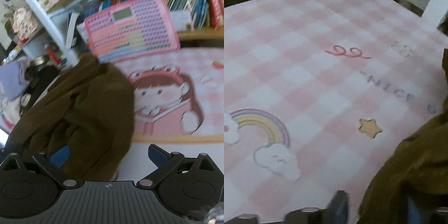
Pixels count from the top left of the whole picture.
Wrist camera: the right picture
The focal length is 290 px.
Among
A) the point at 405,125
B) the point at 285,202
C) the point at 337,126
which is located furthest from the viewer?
the point at 405,125

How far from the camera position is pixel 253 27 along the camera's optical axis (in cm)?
36.6

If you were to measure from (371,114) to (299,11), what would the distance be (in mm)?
214

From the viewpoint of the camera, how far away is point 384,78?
14.64 inches

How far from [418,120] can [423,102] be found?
38 mm

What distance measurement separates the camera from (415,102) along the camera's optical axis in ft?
1.170

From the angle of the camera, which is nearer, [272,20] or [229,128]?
[229,128]

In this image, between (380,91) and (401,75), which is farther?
(401,75)

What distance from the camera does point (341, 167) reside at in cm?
26.1

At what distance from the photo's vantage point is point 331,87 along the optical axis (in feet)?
1.079

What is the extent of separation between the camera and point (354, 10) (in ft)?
1.581

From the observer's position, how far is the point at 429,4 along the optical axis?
531 millimetres

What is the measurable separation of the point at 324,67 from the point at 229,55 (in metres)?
0.114

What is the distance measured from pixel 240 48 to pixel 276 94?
0.084 m

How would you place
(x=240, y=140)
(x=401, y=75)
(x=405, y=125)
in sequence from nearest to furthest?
(x=240, y=140) → (x=405, y=125) → (x=401, y=75)

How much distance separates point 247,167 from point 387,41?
29.9 cm

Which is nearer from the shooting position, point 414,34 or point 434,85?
point 434,85

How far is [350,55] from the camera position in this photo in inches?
15.09

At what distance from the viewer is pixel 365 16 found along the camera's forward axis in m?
0.477

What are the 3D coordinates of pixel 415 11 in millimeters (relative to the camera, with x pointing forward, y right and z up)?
(634, 180, 238)

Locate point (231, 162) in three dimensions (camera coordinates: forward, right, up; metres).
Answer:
(0.233, -0.089, -0.041)

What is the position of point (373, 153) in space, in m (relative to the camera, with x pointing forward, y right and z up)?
(0.283, 0.037, -0.040)

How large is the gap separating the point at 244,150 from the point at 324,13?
28.0cm
